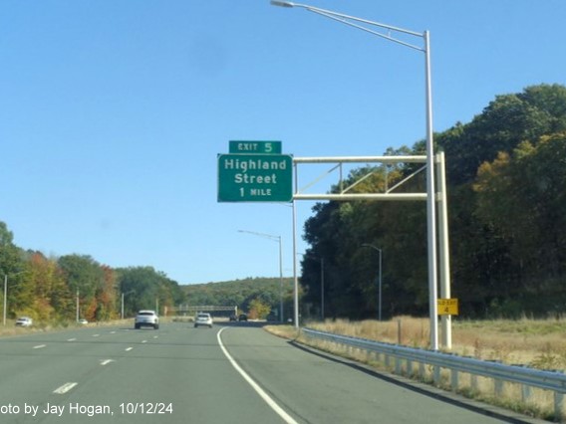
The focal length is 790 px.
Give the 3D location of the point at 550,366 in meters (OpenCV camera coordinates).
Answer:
(6.54, 3.79, 19.26)

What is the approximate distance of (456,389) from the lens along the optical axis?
17.7 meters

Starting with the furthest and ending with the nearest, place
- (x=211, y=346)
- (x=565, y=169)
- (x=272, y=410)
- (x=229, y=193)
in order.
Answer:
(x=565, y=169), (x=211, y=346), (x=229, y=193), (x=272, y=410)

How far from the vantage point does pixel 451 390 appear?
58.9ft

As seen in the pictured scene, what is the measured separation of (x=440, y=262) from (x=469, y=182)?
49.2m

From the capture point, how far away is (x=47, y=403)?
47.9ft

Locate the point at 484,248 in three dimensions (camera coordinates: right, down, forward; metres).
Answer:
(18.67, 3.37, 73.02)

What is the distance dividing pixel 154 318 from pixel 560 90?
4385cm

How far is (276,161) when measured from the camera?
102 feet

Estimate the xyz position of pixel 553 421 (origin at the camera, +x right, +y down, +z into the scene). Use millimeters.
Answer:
(4546, 3525, 13249)

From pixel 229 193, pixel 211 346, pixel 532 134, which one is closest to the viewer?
pixel 229 193

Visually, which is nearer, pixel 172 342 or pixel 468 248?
pixel 172 342

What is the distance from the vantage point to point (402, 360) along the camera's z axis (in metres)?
22.7

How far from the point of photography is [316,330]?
40.1 meters

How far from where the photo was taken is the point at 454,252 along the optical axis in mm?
72557

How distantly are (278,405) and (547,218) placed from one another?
55.5 metres

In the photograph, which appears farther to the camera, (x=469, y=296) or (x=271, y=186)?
(x=469, y=296)

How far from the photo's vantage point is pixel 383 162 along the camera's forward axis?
95.4 feet

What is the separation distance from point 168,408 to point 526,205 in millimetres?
55799

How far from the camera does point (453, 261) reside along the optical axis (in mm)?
72496

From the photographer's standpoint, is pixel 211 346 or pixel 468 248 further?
pixel 468 248

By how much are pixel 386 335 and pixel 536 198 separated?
100ft

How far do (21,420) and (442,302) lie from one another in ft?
48.9
